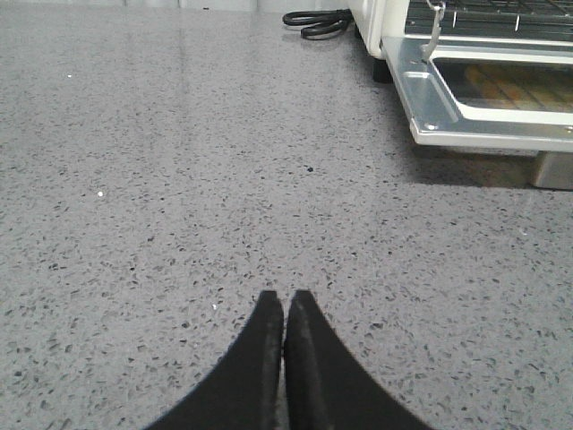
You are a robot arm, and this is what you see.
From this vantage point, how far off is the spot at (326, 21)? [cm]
52.6
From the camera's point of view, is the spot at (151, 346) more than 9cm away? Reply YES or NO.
YES
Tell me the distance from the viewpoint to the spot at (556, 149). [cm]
23.5
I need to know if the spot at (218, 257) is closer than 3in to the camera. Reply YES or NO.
NO
